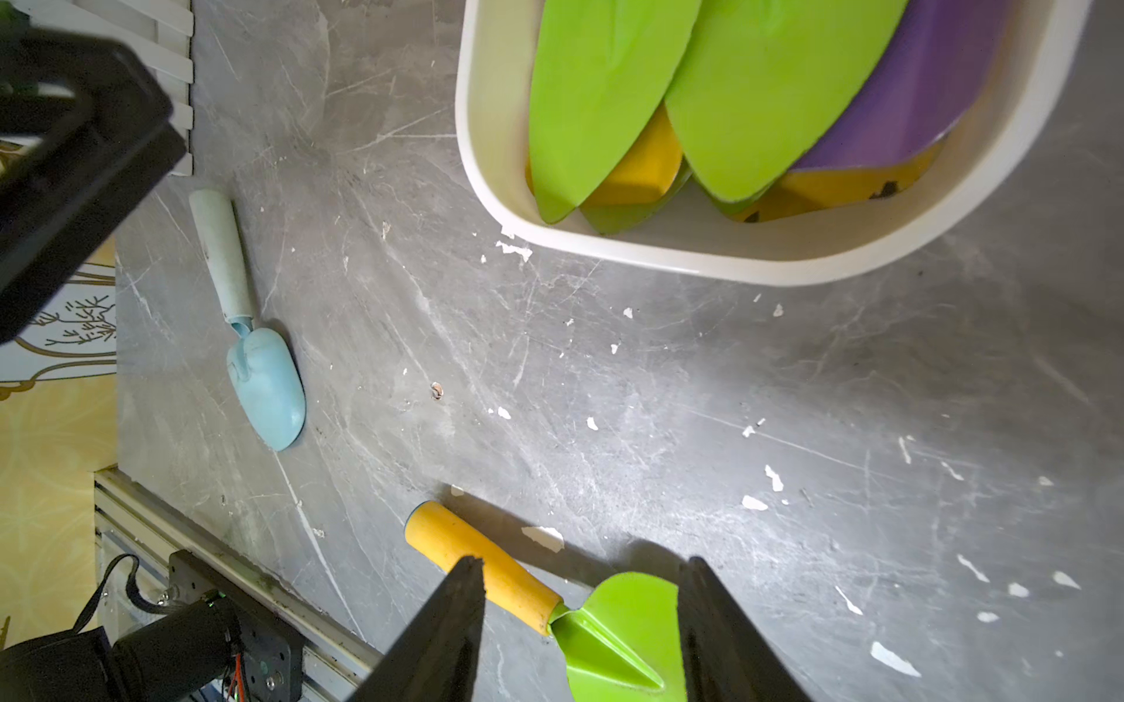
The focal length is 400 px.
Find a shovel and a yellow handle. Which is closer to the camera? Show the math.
Shovel: pixel (259, 361), depth ≈ 29.7 cm
Yellow handle: pixel (439, 532), depth ≈ 22.0 cm
Depths: 22.0 < 29.7
Answer: yellow handle
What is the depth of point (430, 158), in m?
0.24
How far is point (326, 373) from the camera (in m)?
0.29
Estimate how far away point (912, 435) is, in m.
0.15
